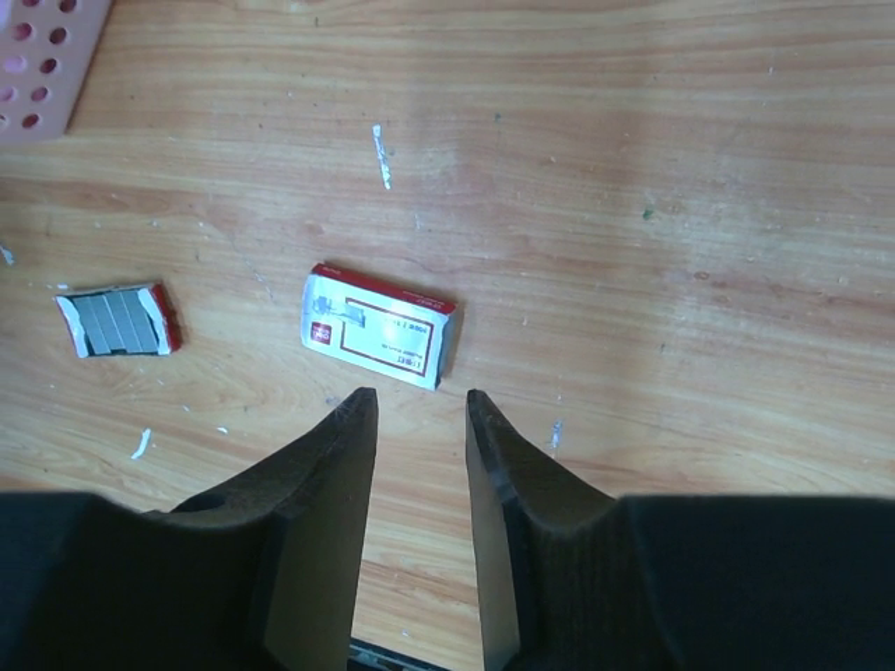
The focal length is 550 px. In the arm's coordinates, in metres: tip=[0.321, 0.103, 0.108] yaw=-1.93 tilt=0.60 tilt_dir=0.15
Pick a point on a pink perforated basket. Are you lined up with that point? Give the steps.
Pink perforated basket: pixel (48, 35)
Going straight down, the gripper lands at: (498, 304)
Gap right in the image ≈ -0.190 m
Gap up in the image ≈ 0.108 m
Image right, in the arm's axes = (cos(yaw), sin(yaw)) = (cos(-1.93), sin(-1.93)) = (-0.352, -0.936)
Image up, in the arm's axes = (-sin(yaw), cos(yaw)) = (0.936, -0.352)
Move = gap right * image right + gap up * image up = -0.190 * (-0.352, -0.936) + 0.108 * (0.936, -0.352) = (0.168, 0.140) m
New position = tip + move = (0.321, 0.103) + (0.168, 0.140) = (0.489, 0.243) m
Length of the move = sqrt(0.168^2 + 0.140^2) = 0.219 m
Lined up (within 0.02 m)? 0.219 >= 0.02, so no
